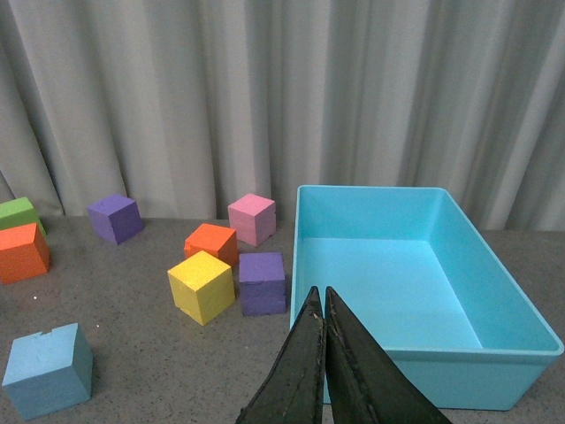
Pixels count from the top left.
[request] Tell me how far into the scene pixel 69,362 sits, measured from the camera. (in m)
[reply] 0.339
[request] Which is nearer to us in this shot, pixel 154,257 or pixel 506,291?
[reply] pixel 506,291
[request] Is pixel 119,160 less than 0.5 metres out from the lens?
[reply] nope
